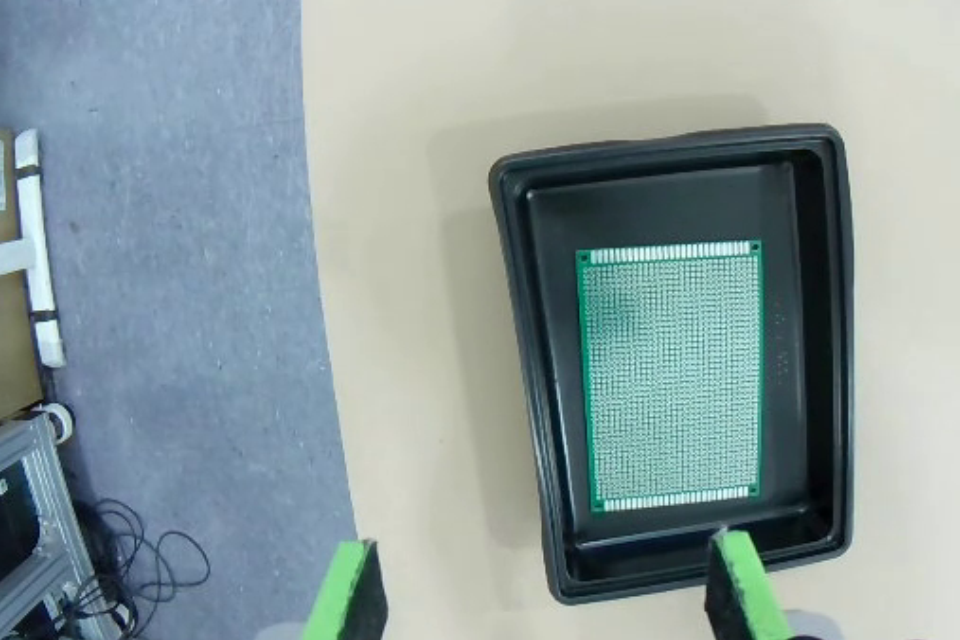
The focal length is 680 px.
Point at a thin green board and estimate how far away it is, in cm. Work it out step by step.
Position in the image: (669, 311)
Endpoints: (583, 381), (763, 370)
Size in pixels = sqrt((763 - 583)**2 + (381 - 370)**2) = 180 px
True size ~ 8.0 cm
Depth = focal length * true size / size in pixels = 680 * 8.0 / 180 = 30.2 cm
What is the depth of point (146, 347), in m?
1.151
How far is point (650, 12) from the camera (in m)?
0.256
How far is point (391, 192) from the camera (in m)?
0.272
